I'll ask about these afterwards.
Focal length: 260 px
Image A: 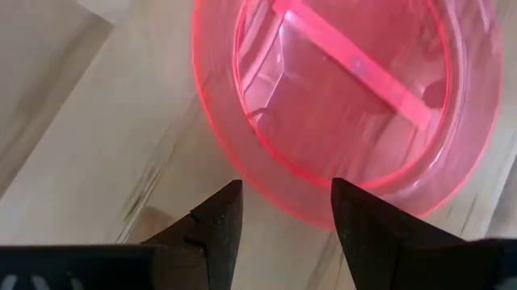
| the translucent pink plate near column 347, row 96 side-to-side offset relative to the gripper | right by 3.0 cm |
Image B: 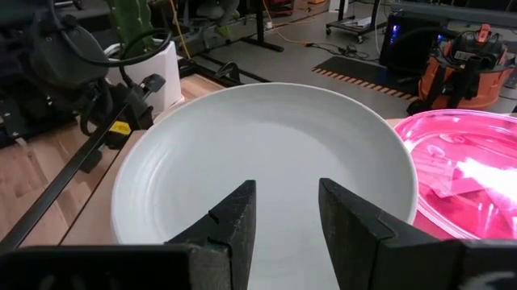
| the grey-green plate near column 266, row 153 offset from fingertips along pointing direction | 10.0 cm |
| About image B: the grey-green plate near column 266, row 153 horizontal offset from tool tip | left by 0.8 cm |
